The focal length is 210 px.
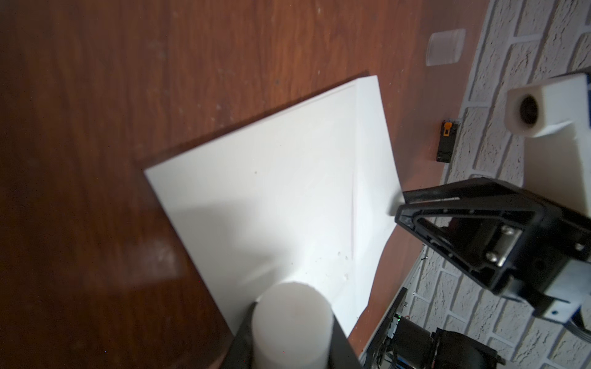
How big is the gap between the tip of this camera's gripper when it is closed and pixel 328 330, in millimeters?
28

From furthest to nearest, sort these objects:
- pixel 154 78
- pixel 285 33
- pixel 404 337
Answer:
pixel 404 337
pixel 285 33
pixel 154 78

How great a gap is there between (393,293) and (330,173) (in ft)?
1.243

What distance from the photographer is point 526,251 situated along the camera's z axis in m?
0.143

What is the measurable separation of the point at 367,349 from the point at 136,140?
40.8 cm

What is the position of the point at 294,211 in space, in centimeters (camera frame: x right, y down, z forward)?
(0.2, 0.8, 9.6)

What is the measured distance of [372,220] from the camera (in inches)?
7.13

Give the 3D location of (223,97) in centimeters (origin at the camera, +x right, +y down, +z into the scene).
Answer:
(-2.0, -2.6, 6.2)

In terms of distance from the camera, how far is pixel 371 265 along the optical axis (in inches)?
8.31

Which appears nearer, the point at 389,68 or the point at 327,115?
the point at 327,115

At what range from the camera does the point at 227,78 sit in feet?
0.204

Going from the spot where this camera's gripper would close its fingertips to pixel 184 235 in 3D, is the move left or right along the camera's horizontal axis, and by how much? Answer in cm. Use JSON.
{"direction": "left", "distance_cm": 3.1}

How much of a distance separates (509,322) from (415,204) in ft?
2.169

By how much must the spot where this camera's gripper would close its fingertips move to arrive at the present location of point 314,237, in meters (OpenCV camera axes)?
(0.014, -0.028, 0.019)

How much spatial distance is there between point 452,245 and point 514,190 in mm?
60

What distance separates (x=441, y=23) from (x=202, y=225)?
0.974 ft

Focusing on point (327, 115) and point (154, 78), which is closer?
point (154, 78)

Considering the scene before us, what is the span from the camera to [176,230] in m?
0.061

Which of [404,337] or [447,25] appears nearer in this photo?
[447,25]

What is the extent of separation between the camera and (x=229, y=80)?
0.206 ft

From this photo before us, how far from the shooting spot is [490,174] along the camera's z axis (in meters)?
0.505

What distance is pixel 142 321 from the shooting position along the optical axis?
6.0 cm

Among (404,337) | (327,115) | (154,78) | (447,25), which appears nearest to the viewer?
(154,78)

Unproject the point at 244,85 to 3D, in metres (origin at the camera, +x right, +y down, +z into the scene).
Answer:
(-0.015, -0.032, 0.067)

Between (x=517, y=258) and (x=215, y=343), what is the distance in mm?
200

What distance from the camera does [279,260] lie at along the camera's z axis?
9.8 cm

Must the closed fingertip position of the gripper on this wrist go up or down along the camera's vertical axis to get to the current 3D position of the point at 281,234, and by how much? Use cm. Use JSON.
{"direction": "up", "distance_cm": 3.3}
